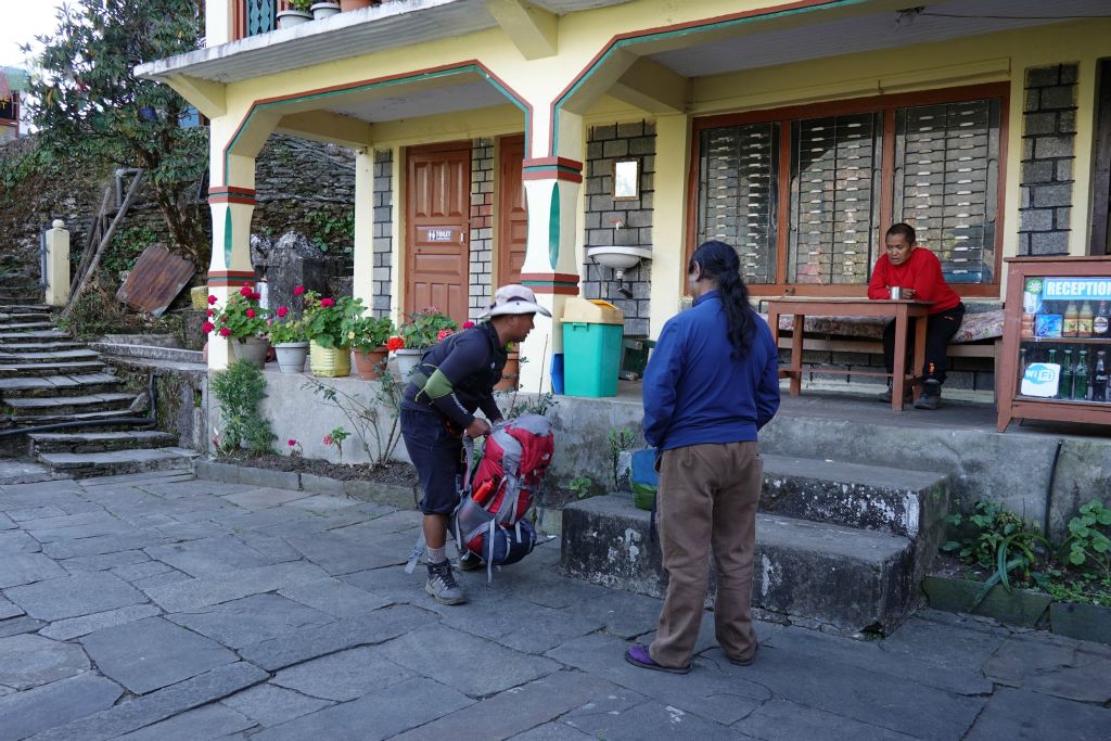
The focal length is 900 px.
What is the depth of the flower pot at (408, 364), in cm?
746.5
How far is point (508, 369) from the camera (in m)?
7.12
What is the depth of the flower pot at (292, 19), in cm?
786.7
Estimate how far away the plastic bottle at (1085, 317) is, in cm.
471.5
